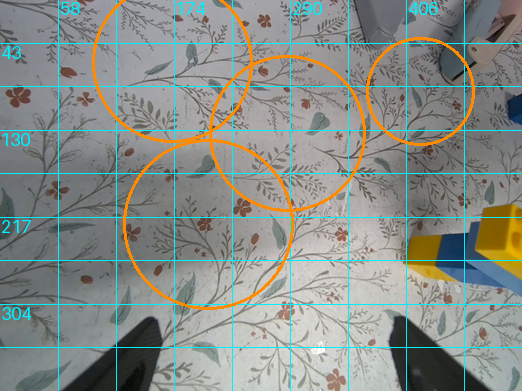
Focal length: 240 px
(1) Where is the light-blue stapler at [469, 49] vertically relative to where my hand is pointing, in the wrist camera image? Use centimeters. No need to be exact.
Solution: up 10cm
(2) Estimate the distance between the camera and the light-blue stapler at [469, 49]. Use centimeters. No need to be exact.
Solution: 30cm
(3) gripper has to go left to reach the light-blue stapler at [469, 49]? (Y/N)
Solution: N
